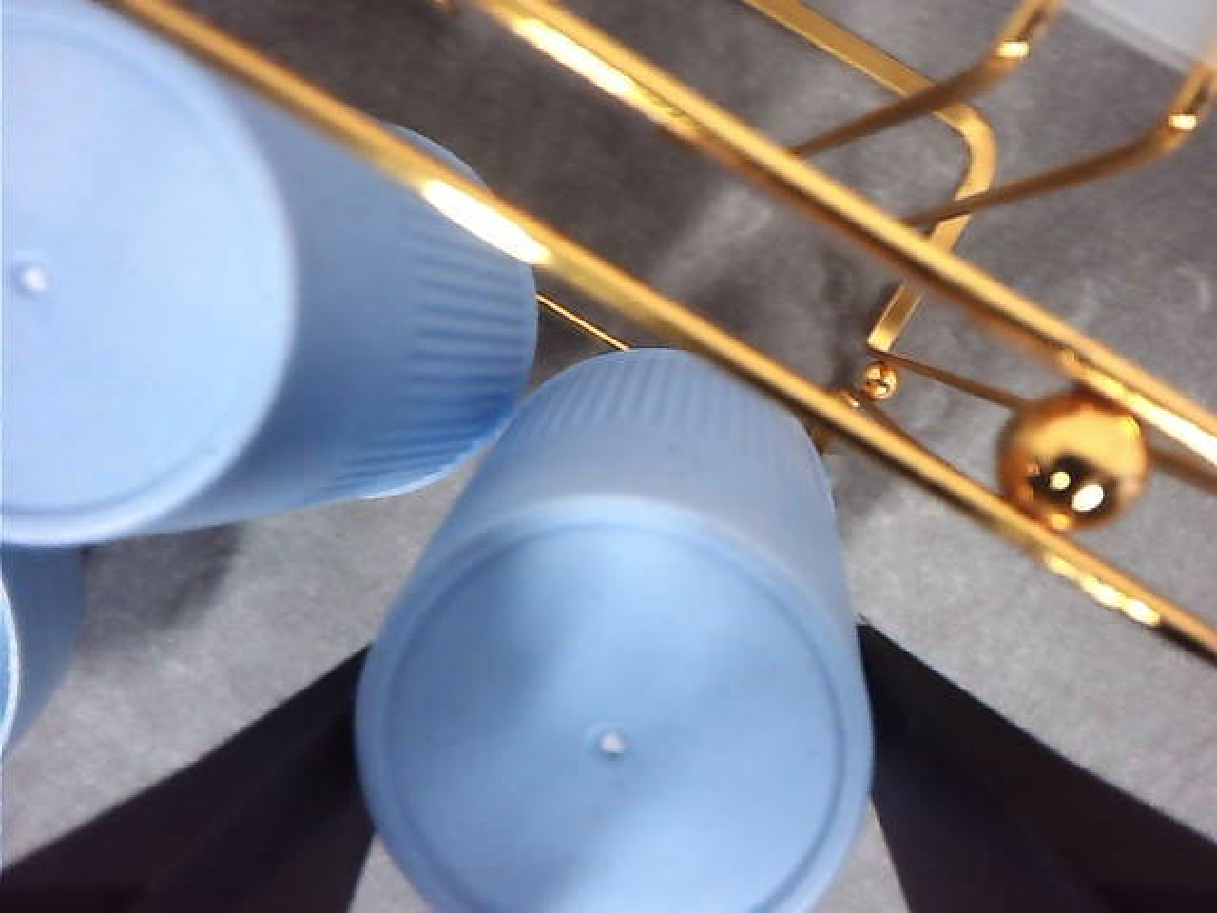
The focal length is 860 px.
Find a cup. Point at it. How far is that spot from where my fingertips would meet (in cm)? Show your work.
Where the fingertips would meet: at (630, 660), depth ≈ 12.3 cm
Cup: at (618, 714), depth ≈ 9.1 cm
Ahead = object depth − fingertip depth = 9.1 − 12.3 = -3.2 cm
Right of the fingertips ≈ -0.1 cm
Down from the fingertips ≈ -0.2 cm
Straight-line distance = √(ahead² + right² + down²) = √((-3.2)² + (-0.1)² + (-0.2)²) = 3.2 cm
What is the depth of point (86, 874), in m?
0.068
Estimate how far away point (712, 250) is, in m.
0.220
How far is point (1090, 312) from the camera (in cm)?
21.6
